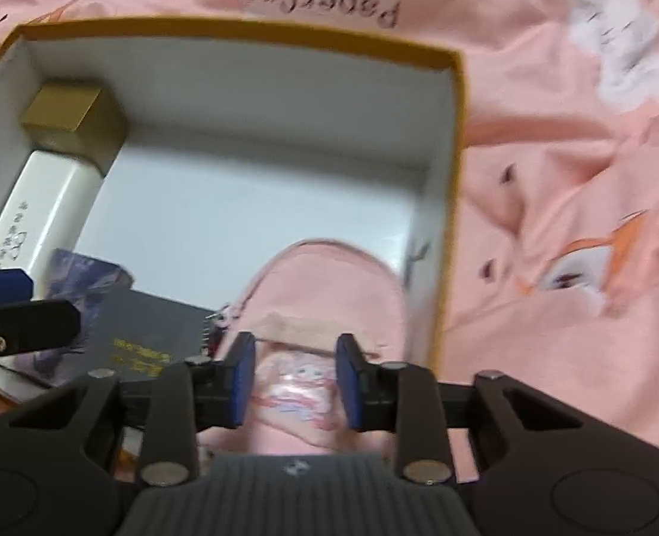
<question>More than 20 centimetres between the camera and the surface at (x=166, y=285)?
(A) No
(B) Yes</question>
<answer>(B)</answer>
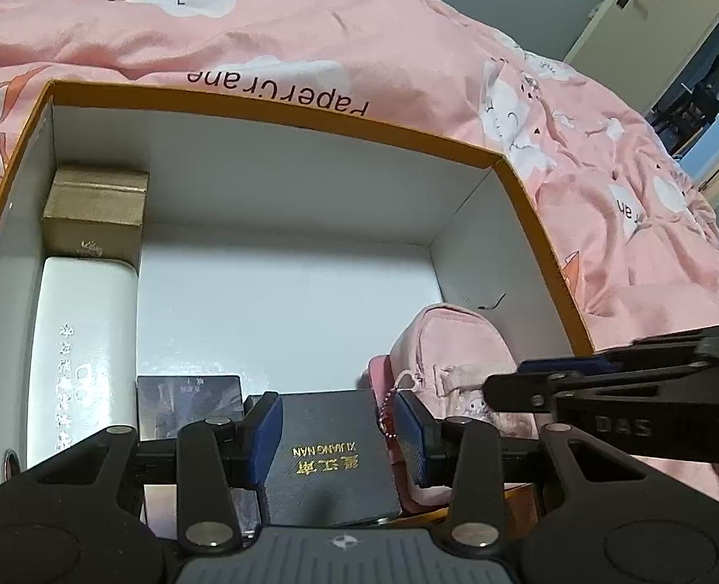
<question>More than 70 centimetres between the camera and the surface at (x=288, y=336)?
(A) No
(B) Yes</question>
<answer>(A)</answer>
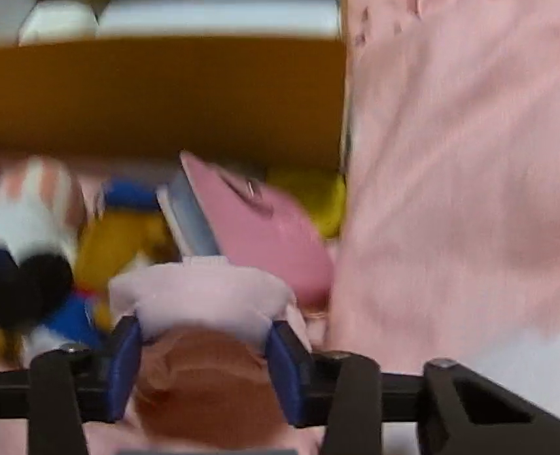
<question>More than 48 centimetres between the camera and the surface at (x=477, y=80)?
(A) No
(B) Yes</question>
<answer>(A)</answer>
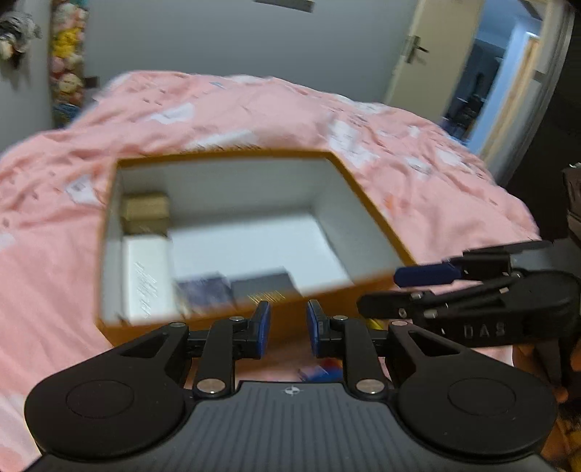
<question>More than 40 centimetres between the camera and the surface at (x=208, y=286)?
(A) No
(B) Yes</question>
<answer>(A)</answer>
